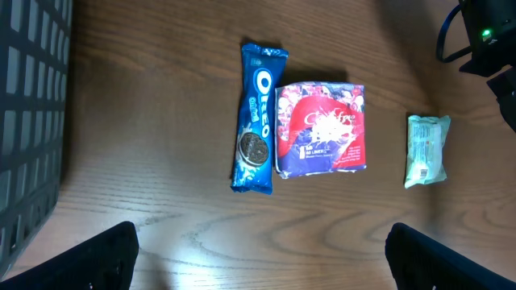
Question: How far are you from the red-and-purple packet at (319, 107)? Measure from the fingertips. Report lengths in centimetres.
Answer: 26.7 centimetres.

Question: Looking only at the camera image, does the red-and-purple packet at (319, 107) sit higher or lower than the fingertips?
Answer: Higher.

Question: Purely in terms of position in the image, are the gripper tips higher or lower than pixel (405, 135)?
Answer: Lower.

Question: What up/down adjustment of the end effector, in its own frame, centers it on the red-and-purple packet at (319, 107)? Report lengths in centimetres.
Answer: Down by 3.2 centimetres.

